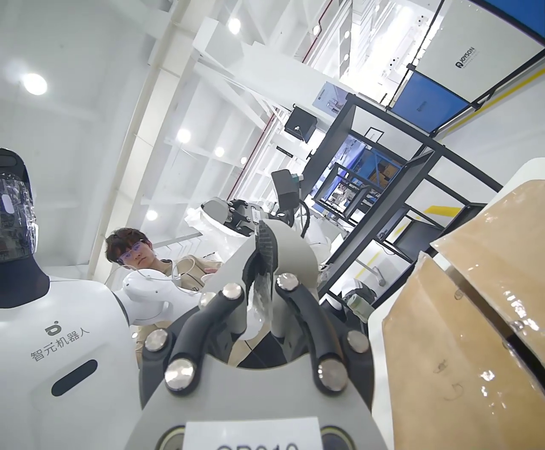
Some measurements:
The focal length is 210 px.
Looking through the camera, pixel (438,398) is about 132mm away.
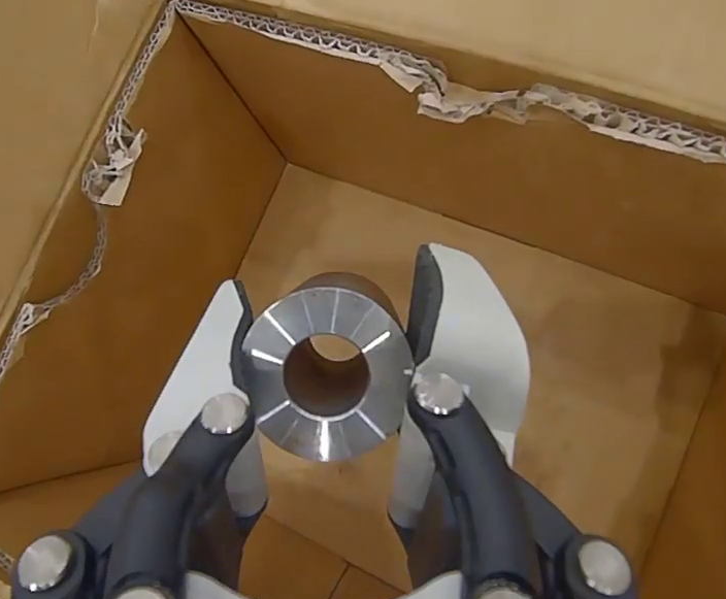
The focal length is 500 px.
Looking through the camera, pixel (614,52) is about 156mm away.
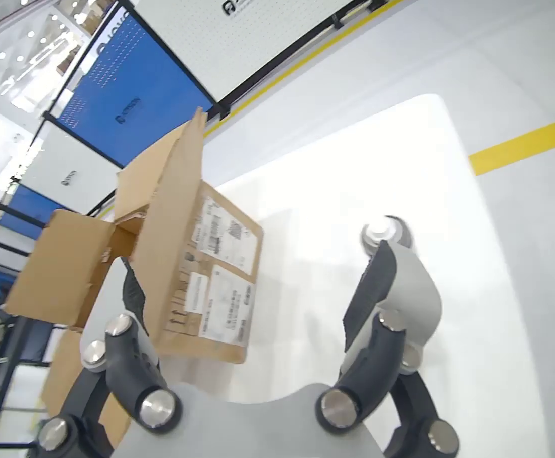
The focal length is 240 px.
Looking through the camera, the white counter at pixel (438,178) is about 322mm away.
